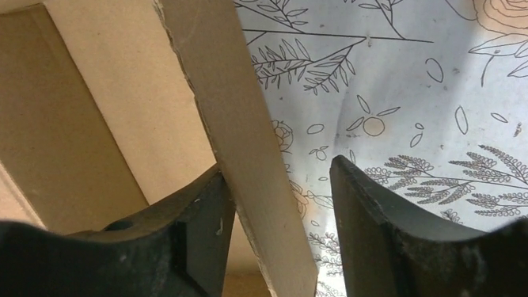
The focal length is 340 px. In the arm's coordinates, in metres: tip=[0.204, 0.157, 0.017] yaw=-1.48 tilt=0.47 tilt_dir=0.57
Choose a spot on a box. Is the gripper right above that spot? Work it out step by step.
Box: at (104, 95)
Where the gripper would land: (291, 146)
Gap right in the picture ≈ -0.095 m
Gap up in the picture ≈ 0.020 m
Picture right, in the arm's axes = (cos(yaw), sin(yaw)) = (cos(-1.48), sin(-1.48)) = (0.091, -0.996)
Picture up, in the arm's axes = (-sin(yaw), cos(yaw)) = (0.996, 0.091)
Move = gap right * picture right + gap up * picture up = -0.095 * (0.091, -0.996) + 0.020 * (0.996, 0.091) = (0.011, 0.096) m
Target = tip + move = (0.204, 0.157) + (0.011, 0.096) = (0.215, 0.253) m
Length of the move = sqrt(0.011^2 + 0.096^2) = 0.097 m
Lined up (within 0.02 m)? 0.097 >= 0.02, so no
